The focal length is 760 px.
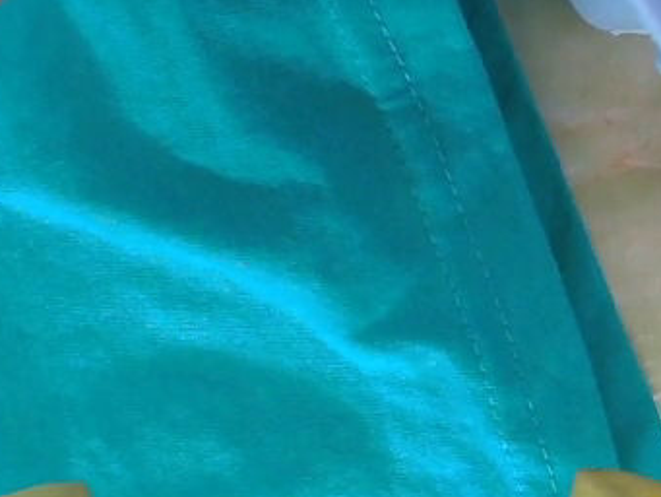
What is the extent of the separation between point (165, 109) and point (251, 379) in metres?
0.055

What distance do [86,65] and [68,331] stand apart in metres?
0.054

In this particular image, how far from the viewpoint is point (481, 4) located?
0.127 metres

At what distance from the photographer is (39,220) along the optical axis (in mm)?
147

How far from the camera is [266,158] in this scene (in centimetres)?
13.7

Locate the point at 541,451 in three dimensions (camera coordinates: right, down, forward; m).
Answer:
(0.038, 0.037, 0.139)

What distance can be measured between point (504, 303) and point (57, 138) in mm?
89

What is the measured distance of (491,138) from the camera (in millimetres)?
131

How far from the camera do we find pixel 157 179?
5.54 inches

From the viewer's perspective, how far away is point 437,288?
0.137 meters

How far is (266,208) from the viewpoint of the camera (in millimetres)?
139

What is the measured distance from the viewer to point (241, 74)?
13.4 cm

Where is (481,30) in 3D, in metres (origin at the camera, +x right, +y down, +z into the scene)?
(0.026, -0.037, 0.128)

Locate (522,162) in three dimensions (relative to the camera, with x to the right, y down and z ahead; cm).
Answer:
(3.4, -1.5, 13.2)

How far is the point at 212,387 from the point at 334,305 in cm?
3.3

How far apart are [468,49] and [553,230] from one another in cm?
3.5

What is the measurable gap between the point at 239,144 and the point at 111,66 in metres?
0.028

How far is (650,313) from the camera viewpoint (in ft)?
0.449
